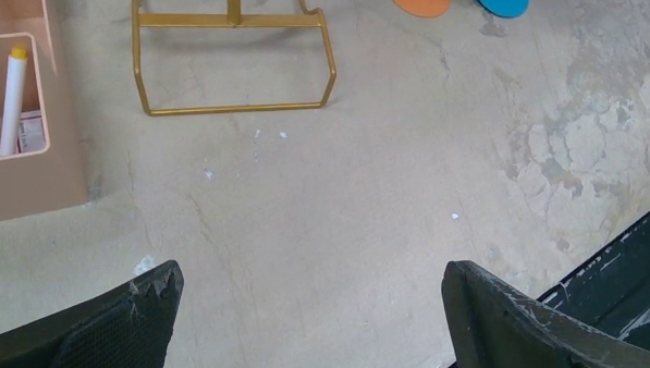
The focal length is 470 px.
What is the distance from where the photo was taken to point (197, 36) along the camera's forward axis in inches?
16.67

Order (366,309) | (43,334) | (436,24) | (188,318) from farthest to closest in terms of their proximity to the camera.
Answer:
1. (436,24)
2. (366,309)
3. (188,318)
4. (43,334)

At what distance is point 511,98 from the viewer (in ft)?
1.54

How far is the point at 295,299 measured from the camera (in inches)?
13.90

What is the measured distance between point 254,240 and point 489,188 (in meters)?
0.22

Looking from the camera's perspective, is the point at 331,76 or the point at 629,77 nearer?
the point at 331,76

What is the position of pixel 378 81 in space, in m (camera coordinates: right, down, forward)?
(0.051, -0.097, 0.444)

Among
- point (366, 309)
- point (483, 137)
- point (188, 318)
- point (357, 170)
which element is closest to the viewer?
point (188, 318)

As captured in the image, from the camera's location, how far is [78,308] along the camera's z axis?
0.10 meters

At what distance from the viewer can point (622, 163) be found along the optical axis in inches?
18.38

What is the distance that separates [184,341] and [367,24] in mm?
334

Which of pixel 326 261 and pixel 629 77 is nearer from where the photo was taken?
pixel 326 261

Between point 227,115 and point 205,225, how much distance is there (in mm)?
98

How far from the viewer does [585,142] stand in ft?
1.53

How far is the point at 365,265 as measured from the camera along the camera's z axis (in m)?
0.37

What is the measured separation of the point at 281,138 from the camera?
401mm

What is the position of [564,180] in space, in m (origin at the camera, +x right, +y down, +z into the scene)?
(0.234, -0.004, 0.445)

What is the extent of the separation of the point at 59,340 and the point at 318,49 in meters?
0.39

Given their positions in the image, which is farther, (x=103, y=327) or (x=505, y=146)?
(x=505, y=146)

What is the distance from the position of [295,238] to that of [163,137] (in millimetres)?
133

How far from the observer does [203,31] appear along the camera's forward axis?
16.79 inches

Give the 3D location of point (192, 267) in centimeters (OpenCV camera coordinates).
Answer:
(-9.7, 6.1, 34.8)

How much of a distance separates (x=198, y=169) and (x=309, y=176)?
0.09 m
